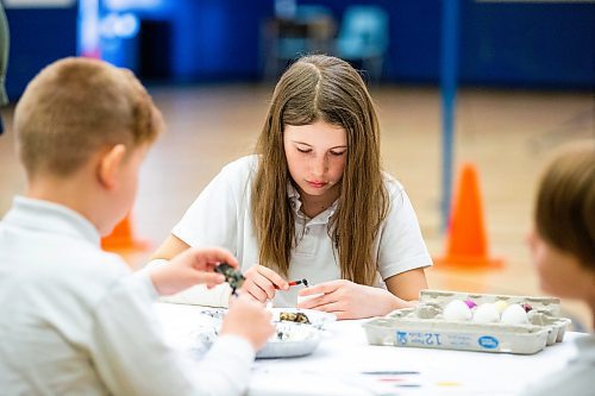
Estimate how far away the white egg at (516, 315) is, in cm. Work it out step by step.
Endpoints: (500, 317), (528, 317)
Actual span: about 5.6 cm
Span in pixels = 528 - 500 = 28 px
Focal length: about 1810 px
Depth = focal length * actual span / span in pixels = 1810 * 5.6 / 28 = 362.0 cm
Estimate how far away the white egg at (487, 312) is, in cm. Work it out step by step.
Endpoints: (473, 313), (499, 313)
Actual span: about 5.4 cm
Span in pixels = 499 - 473 = 26 px
Depth = focal length * actual span / span in pixels = 1810 * 5.4 / 26 = 375.9 cm
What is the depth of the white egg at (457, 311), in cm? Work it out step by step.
Endpoints: (443, 311), (472, 311)
Actual span: about 5.9 cm
Span in pixels = 472 - 443 = 29 px
Depth = focal length * actual span / span in pixels = 1810 * 5.9 / 29 = 368.2 cm
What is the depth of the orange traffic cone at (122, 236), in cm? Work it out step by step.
Endpoints: (101, 247), (132, 226)
Actual span: about 20.9 cm
Span in pixels = sqrt((132 - 101)^2 + (247 - 226)^2) = 37 px
Depth = focal length * actual span / span in pixels = 1810 * 20.9 / 37 = 1022.4 cm
